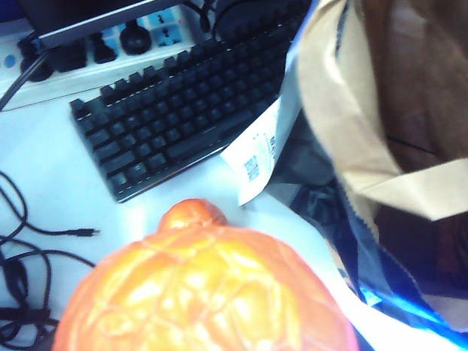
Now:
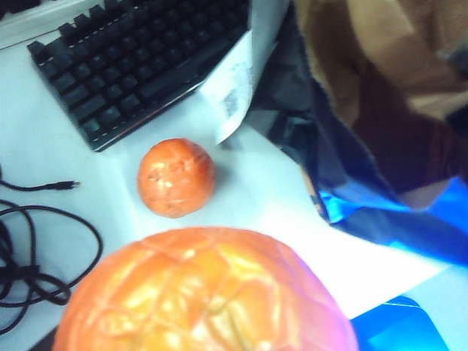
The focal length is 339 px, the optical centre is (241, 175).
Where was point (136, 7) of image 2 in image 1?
[171, 76]
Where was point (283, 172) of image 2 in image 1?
[294, 238]
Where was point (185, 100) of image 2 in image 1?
[208, 162]
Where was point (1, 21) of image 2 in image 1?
[49, 78]
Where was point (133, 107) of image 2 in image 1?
[159, 165]
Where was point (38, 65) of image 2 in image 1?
[76, 119]
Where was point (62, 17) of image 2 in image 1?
[104, 78]
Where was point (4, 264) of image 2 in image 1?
[17, 305]
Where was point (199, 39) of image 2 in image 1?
[225, 109]
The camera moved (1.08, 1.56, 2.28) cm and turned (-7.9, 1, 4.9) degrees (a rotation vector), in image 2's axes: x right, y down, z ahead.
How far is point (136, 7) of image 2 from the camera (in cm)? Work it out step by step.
Match in image 1: (171, 76)
Lens distortion: small
Without the rotation = (171, 76) rotated by (7.9, -1, -4.9) degrees = (150, 29)
Shift in y = 29 − 7 = 22 px
Pixels from centre = 29 − 175 = -146 px
Depth = (focal length × move down − pixels from centre × move ahead) / shift = (339 × 1.56 − (-146) × 2.28) / 22 = (528.84 − (-332.88)) / 22 = 861.72 / 22 = 39.2 cm
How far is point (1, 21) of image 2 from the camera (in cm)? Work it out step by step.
Match in image 1: (49, 78)
Lens distortion: small
Without the rotation = (49, 78) rotated by (7.9, -1, -4.9) degrees = (21, 42)
Shift in y = 42 − 21 = 21 px
Pixels from centre = 42 − 175 = -133 px
Depth = (focal length × move down − pixels from centre × move ahead) / shift = (339 × 1.56 − (-133) × 2.28) / 21 = (528.84 − (-303.24)) / 21 = 832.08 / 21 = 39.6 cm
